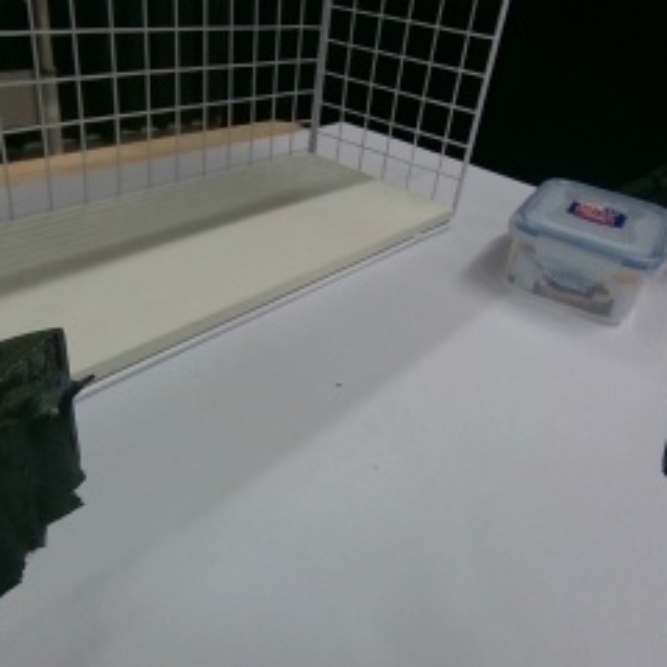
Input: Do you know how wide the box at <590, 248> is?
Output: 8.9cm
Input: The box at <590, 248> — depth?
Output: 36.7cm
